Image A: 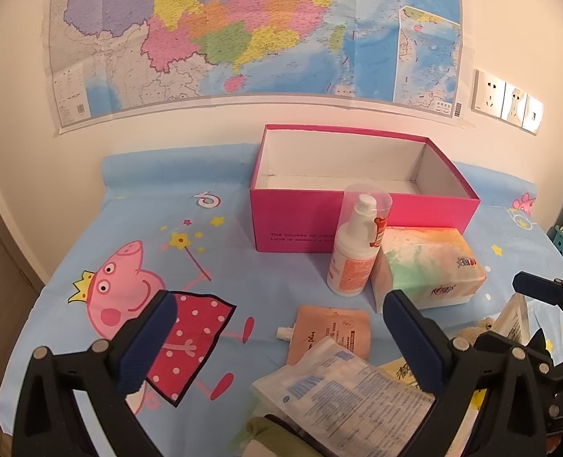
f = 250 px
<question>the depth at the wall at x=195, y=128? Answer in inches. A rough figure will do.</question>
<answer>Depth: 16 inches.</answer>
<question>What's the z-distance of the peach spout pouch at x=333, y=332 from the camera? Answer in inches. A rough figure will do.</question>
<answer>Looks like 8 inches.</answer>
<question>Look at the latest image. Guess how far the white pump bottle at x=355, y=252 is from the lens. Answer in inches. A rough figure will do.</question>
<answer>Its depth is about 8 inches.</answer>
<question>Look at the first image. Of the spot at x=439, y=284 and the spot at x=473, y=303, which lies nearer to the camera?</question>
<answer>Pretty sure it's the spot at x=439, y=284.</answer>
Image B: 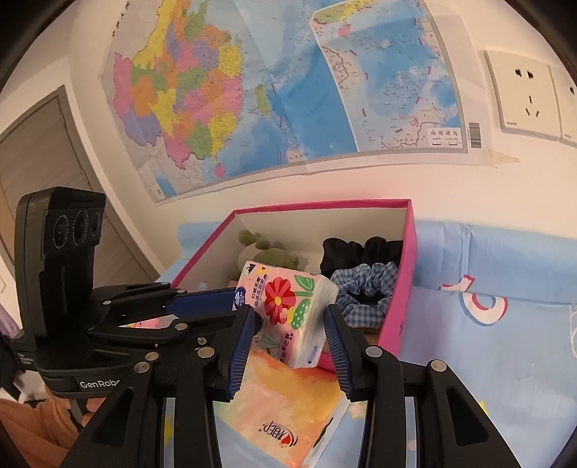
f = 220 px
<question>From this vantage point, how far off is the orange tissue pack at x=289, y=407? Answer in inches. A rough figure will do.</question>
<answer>Estimated at 6 inches.</answer>
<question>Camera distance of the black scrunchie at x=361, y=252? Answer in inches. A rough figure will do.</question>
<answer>The camera is 10 inches from the black scrunchie at x=361, y=252.</answer>
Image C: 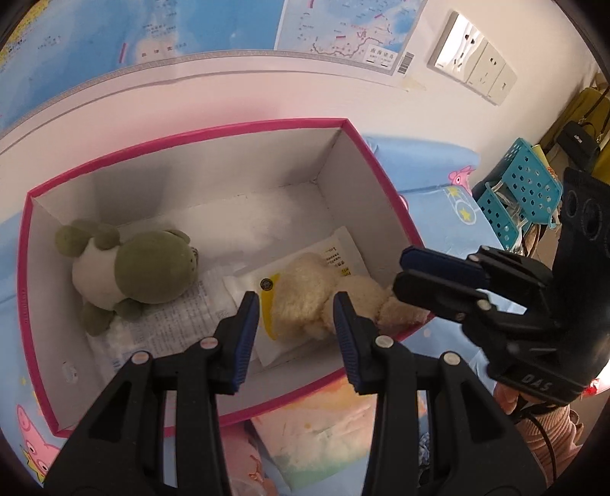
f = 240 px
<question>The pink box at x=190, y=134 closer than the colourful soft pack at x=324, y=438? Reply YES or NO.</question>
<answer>NO</answer>
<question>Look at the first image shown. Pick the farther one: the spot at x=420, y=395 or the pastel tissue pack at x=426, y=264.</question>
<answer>I'd go with the pastel tissue pack at x=426, y=264.</answer>
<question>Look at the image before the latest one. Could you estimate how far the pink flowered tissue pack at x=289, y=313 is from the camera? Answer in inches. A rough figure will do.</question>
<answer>The depth is 4 inches.</answer>
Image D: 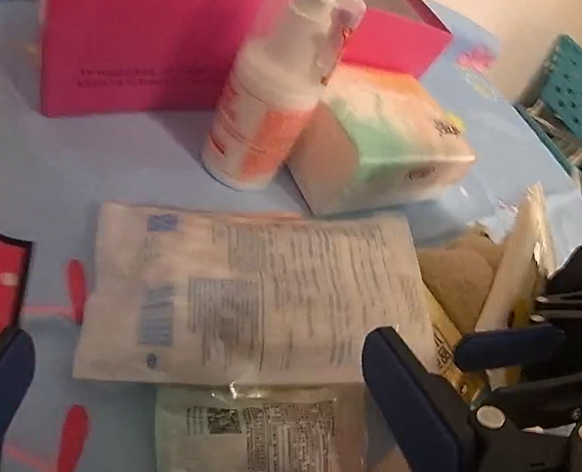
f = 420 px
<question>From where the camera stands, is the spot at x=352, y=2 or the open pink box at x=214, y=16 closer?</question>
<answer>The spot at x=352, y=2 is nearer.</answer>
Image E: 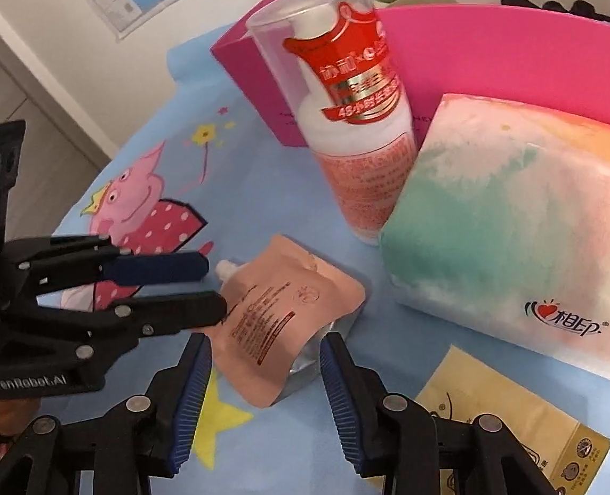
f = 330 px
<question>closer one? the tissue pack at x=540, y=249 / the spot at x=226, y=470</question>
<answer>The tissue pack at x=540, y=249 is nearer the lens.</answer>
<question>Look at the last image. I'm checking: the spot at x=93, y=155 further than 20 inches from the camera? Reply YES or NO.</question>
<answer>YES</answer>
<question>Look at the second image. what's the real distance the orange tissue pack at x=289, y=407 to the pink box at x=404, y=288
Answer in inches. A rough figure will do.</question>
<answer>About 5 inches, straight-line.</answer>
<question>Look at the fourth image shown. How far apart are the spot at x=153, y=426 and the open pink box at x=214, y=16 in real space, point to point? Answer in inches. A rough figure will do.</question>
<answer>Approximately 7 inches.</answer>
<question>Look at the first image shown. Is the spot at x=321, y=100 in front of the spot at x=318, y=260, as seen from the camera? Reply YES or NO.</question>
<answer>NO</answer>
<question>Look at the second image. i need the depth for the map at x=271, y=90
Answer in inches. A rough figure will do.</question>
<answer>9 inches or so.</answer>
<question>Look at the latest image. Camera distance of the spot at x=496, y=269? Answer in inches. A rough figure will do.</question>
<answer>3 inches or so.</answer>
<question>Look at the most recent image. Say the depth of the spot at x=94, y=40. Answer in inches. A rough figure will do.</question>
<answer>The spot at x=94, y=40 sits about 23 inches away.</answer>
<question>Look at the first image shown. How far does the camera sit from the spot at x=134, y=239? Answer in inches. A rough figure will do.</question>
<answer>Looks like 12 inches.</answer>
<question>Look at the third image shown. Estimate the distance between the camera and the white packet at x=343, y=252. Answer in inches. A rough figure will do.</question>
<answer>Depth: 8 inches.</answer>
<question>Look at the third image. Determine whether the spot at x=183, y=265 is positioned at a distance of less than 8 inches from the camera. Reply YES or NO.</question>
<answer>YES</answer>
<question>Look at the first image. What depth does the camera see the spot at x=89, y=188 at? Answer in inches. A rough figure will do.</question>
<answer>19 inches, roughly.</answer>
